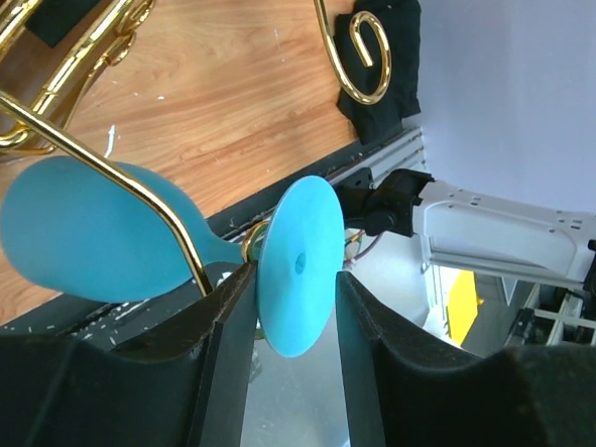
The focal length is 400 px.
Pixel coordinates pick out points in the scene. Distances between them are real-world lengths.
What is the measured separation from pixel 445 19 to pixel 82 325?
712 mm

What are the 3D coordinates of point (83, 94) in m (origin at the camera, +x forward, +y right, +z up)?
(0.336, -0.186, 0.112)

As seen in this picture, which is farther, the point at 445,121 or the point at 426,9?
the point at 445,121

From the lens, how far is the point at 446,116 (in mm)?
754

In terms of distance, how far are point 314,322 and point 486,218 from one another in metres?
0.350

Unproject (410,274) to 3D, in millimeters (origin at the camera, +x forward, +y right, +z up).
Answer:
(845, 242, -110)

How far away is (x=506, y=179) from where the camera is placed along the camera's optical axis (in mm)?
733

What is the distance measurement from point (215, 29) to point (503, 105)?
0.513 metres

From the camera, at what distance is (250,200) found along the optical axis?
0.498m

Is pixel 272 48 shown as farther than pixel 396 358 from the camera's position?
Yes

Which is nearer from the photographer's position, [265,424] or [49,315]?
[49,315]

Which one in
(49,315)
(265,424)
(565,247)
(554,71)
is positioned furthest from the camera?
(554,71)

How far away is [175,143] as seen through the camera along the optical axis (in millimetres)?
412

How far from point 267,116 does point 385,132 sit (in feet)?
0.777

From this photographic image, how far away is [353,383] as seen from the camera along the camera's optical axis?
86 mm

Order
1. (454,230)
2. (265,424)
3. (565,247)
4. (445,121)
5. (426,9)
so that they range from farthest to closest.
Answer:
(445,121)
(426,9)
(265,424)
(454,230)
(565,247)

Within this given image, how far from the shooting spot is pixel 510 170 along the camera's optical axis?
720 millimetres

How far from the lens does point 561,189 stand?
0.678 meters

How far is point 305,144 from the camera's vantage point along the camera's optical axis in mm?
557

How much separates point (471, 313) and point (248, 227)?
40.89 inches

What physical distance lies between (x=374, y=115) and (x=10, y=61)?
472 mm

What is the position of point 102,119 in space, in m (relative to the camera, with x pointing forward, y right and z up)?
(0.355, -0.178, 0.095)

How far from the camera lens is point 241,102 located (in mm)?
469
